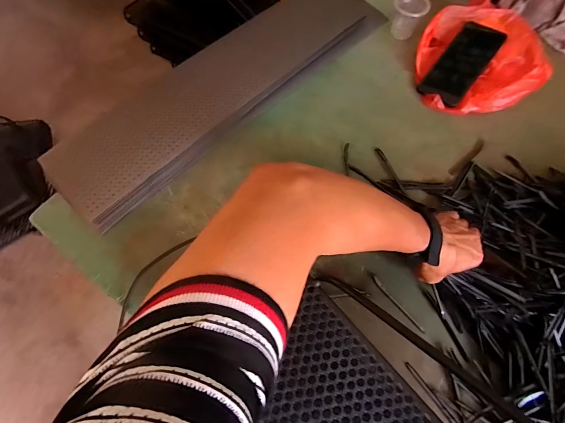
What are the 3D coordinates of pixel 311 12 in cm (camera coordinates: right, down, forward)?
(5.5, -38.1, 61.5)

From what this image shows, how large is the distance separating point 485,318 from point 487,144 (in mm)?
287

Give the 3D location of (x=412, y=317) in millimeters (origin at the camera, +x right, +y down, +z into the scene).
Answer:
(173, 141, 442)

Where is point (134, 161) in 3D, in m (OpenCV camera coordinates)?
(-0.213, -0.073, 0.474)

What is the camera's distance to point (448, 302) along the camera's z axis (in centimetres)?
44.7

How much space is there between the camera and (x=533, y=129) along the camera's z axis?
56.6 cm

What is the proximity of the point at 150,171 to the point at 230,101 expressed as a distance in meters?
0.17

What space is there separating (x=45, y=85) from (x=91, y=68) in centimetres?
17.9

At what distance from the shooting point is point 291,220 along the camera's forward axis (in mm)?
198

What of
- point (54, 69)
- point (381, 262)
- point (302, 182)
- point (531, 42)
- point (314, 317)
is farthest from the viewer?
point (54, 69)

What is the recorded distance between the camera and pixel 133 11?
46.08 inches

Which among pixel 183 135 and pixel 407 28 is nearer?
pixel 183 135

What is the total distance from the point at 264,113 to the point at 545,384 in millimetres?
522

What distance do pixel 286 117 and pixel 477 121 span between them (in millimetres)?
328

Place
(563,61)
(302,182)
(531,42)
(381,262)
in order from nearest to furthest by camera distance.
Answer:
(302,182)
(381,262)
(531,42)
(563,61)

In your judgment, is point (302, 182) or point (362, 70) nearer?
point (302, 182)

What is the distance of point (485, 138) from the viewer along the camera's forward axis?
0.55 meters

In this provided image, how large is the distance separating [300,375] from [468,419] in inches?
8.74

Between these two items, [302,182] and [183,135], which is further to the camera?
[183,135]

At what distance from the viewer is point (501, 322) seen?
421 millimetres

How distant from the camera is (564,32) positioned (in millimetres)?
600

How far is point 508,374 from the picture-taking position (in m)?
0.41

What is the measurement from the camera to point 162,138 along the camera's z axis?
49.1cm
